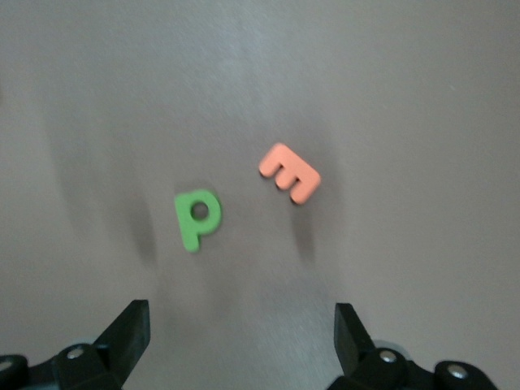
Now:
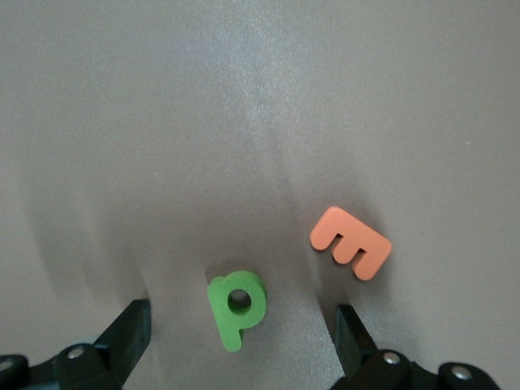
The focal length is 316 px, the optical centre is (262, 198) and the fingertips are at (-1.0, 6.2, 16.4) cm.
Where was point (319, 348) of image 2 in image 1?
[260, 257]
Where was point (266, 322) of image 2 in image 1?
[220, 233]
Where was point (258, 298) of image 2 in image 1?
[214, 209]
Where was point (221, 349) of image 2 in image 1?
[181, 248]
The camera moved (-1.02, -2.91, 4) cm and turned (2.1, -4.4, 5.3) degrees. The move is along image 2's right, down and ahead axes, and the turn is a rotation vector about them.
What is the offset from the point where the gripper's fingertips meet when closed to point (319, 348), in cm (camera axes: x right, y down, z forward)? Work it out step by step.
Match in image 1: (260, 257)
Lens distortion: small
With the camera's turn undone = (260, 257) rotated by (-2.1, 4.4, -5.3) degrees = (290, 268)
Disparity in y = 268 − 348 = -80 px
Pixels from centre = 268 − 198 = 70 px
Depth = (focal length × move down − pixels from centre × move ahead) ÷ disparity = (316 × (-2.91) − 70 × 4) ÷ (-80) = (-919.56 − 280) ÷ (-80) = -1199.56 ÷ (-80) = 15.0 cm
Right of the camera = (x − centre x) × depth ÷ focal length = (319 − 262) × 15.0 ÷ 316 = 2.7 cm
Down from the camera = (y − centre y) × depth ÷ focal length = (348 − 198) × 15.0 ÷ 316 = 7.1 cm
Offset = (right, down, depth) − fingertips = (2.7, 7.1, 15.0) − (-1.0, 6.2, 16.4) = (3.7, 0.9, -1.4) cm
Between the fingers? maybe
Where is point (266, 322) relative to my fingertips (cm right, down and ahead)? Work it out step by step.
Match in image 1: (220, 233)
Lens distortion: small
With the camera's turn undone = (220, 233) rotated by (-2.1, 4.4, -5.3) degrees = (248, 247)
Disparity in y = 247 − 322 = -75 px
Pixels from centre = 247 − 198 = 49 px
Depth = (focal length × move down − pixels from centre × move ahead) ÷ disparity = (316 × (-2.91) − 49 × 4) ÷ (-75) = (-919.56 − 196) ÷ (-75) = -1115.56 ÷ (-75) = 14.9 cm
Right of the camera = (x − centre x) × depth ÷ focal length = (266 − 262) × 14.9 ÷ 316 = 0.2 cm
Down from the camera = (y − centre y) × depth ÷ focal length = (322 − 198) × 14.9 ÷ 316 = 5.8 cm
Offset = (right, down, depth) − fingertips = (0.2, 5.8, 14.9) − (-1.0, 6.2, 16.4) = (1.2, -0.4, -1.5) cm
Between the fingers? yes
